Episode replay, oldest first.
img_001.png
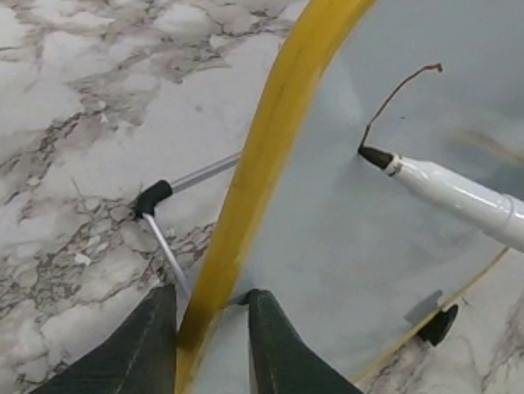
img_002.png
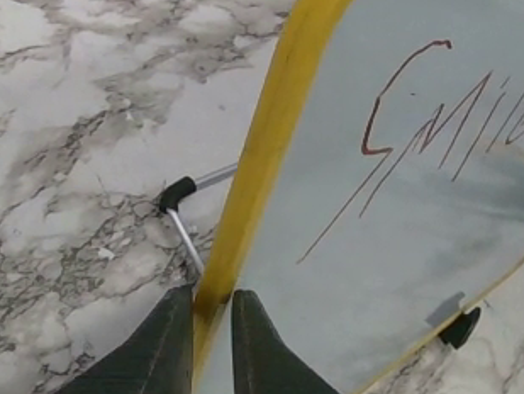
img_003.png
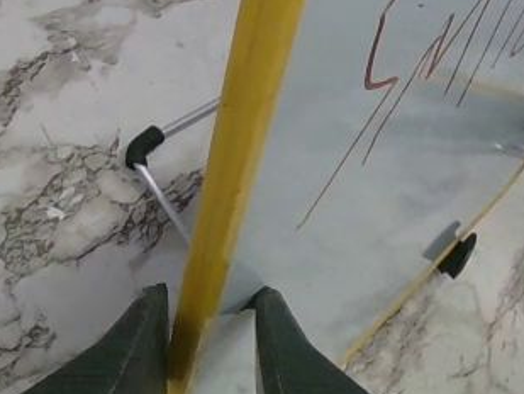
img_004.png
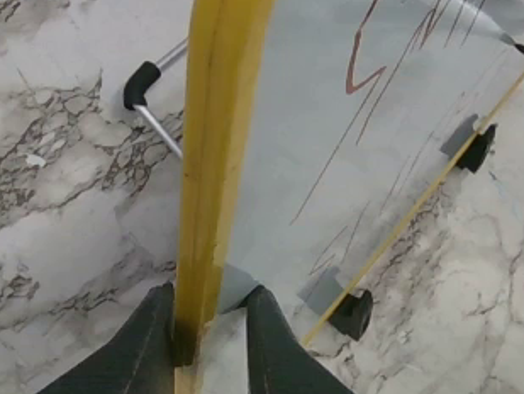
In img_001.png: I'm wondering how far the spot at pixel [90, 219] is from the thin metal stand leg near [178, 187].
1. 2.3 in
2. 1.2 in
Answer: 1.
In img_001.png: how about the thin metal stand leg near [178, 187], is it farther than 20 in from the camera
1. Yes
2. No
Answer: 2.
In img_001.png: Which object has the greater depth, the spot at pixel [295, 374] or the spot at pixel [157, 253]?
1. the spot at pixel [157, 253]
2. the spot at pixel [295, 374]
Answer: 1.
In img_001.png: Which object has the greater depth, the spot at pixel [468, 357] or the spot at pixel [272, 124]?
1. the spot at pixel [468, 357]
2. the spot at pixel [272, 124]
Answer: 1.
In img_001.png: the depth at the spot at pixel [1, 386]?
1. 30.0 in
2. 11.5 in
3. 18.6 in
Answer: 2.
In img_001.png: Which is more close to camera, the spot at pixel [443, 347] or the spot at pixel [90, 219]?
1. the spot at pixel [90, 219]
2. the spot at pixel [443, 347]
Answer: 1.
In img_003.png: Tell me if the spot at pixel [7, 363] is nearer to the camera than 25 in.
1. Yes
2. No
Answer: 1.
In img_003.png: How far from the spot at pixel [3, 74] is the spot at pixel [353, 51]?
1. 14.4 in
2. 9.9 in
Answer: 2.
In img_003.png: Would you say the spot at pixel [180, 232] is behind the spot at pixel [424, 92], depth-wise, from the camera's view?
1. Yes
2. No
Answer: 1.
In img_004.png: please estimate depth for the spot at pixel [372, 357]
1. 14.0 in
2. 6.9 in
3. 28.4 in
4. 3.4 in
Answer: 1.
